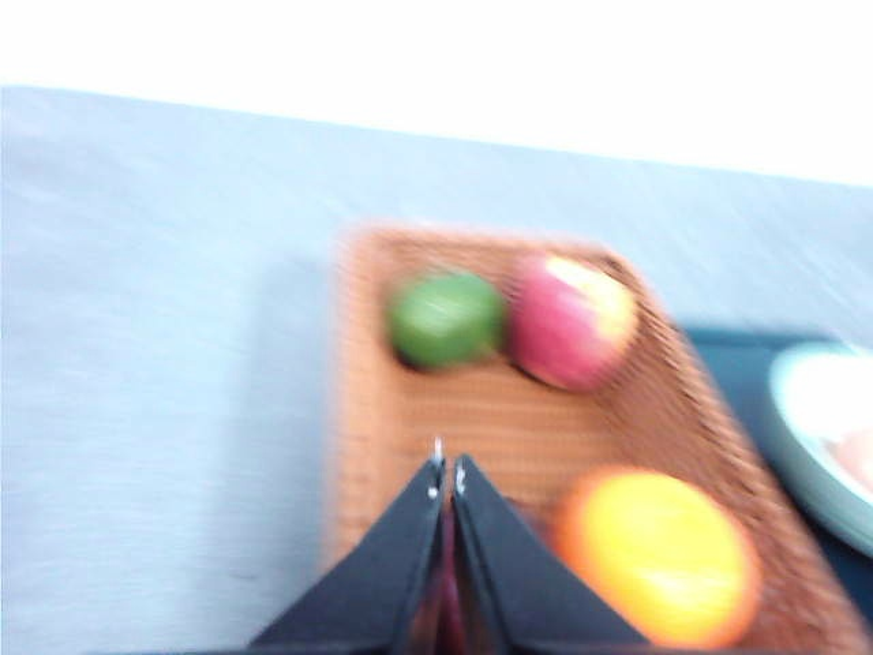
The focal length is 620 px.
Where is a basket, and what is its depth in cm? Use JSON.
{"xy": [505, 425], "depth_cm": 36.0}
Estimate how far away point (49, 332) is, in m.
0.38
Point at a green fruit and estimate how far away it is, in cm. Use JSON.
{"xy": [444, 318], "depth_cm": 35.2}
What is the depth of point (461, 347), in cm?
35.8
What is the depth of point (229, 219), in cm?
50.9
